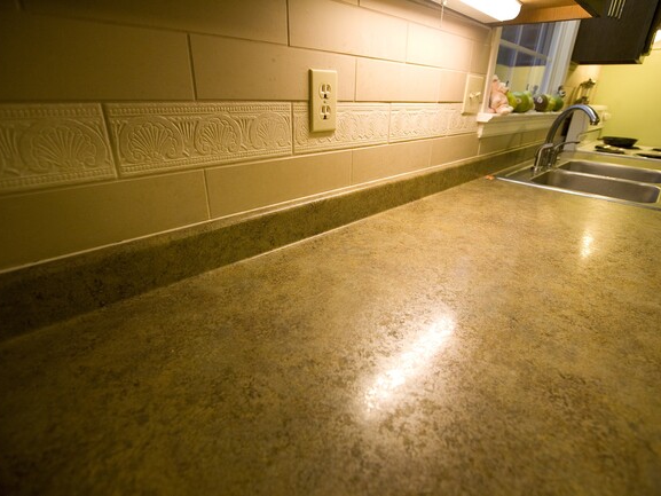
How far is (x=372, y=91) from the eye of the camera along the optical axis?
74cm

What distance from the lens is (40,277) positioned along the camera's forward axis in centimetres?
41

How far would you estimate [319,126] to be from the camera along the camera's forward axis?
66cm

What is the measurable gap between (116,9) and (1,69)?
0.48ft

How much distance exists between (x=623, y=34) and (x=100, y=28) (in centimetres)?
211

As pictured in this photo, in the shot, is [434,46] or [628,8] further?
[628,8]

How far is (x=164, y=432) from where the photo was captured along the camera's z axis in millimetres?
302

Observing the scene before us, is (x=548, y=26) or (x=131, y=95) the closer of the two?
(x=131, y=95)

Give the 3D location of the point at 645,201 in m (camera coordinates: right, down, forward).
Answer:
(1.28, -0.19, 1.26)

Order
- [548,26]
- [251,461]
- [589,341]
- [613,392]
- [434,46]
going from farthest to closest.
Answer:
[548,26], [434,46], [589,341], [613,392], [251,461]

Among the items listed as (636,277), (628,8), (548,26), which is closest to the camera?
(636,277)

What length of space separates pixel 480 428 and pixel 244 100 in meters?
0.57

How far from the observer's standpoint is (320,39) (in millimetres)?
610

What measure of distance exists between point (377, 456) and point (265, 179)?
1.62 feet

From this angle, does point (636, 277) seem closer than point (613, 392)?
No

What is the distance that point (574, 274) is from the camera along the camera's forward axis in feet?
1.92

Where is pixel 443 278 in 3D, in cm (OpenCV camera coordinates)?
(20, 6, 57)

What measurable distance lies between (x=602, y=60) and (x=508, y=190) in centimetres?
117

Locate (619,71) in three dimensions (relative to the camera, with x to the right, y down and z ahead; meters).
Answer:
(2.38, -1.45, 2.57)

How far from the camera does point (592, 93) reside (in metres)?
2.61

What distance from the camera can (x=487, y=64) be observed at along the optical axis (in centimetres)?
109

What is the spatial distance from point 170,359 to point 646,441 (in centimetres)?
50

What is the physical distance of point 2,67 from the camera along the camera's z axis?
356 mm
